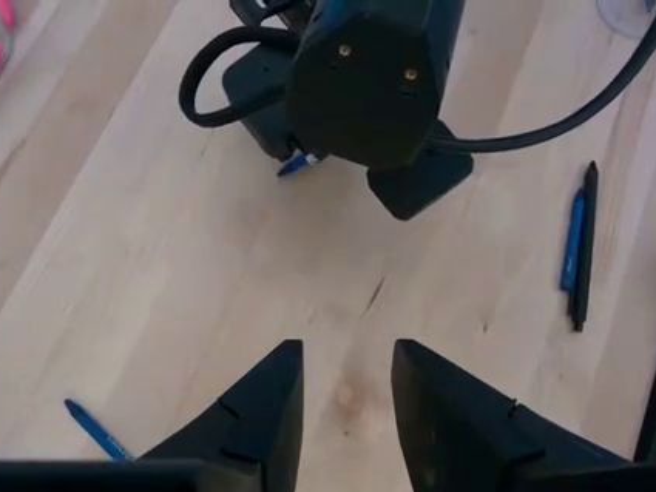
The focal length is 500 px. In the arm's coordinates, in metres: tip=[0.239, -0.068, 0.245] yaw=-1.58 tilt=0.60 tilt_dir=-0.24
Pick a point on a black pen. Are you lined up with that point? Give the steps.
Black pen: pixel (591, 184)
Going straight down, the gripper lands at: (263, 391)
Error right in the picture ≈ 0.269 m
Error up in the picture ≈ 0.166 m
Picture right, in the arm's axes = (cos(yaw), sin(yaw)) = (cos(-1.58), sin(-1.58)) = (-0.009, -1.000)
Picture up, in the arm's axes = (-sin(yaw), cos(yaw)) = (1.000, -0.009)
Move = error right * picture right + error up * picture up = 0.269 * (-0.009, -1.000) + 0.166 * (1.000, -0.009) = (0.164, -0.270) m
New position = tip + move = (0.239, -0.068) + (0.164, -0.270) = (0.403, -0.338) m
Length of the move = sqrt(0.164^2 + (-0.270)^2) = 0.316 m
Lined up (within 0.02 m)? 0.316 >= 0.02, so no
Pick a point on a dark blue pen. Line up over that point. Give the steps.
Dark blue pen: pixel (93, 429)
Going straight down, the gripper lands at: (263, 391)
Error right in the picture ≈ -0.115 m
Error up in the picture ≈ -0.025 m
Picture right, in the arm's axes = (cos(yaw), sin(yaw)) = (cos(-1.58), sin(-1.58)) = (-0.009, -1.000)
Picture up, in the arm's axes = (-sin(yaw), cos(yaw)) = (1.000, -0.009)
Move = error right * picture right + error up * picture up = -0.115 * (-0.009, -1.000) + (-0.025) * (1.000, -0.009) = (-0.024, 0.115) m
New position = tip + move = (0.239, -0.068) + (-0.024, 0.115) = (0.215, 0.047) m
Length of the move = sqrt((-0.024)^2 + 0.115^2) = 0.117 m
Lined up before moving (within 0.02 m)? 0.117 >= 0.02, so no
